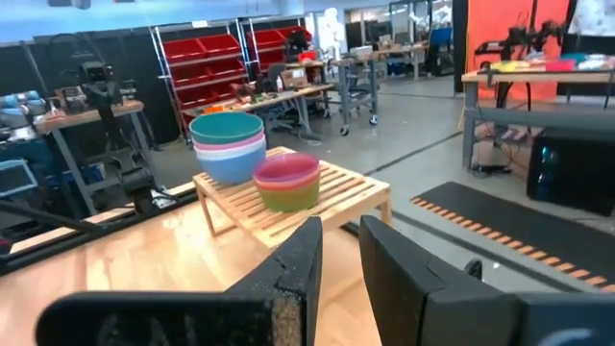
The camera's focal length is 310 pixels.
Must the jaws be moved left so they line up with the green bowl located at (286, 201)? Write 1 for yes and 0 for no.
Answer:
1
How far does the hand have to reach forward to get level with the green bowl located at (286, 201)?
Answer:
364 mm
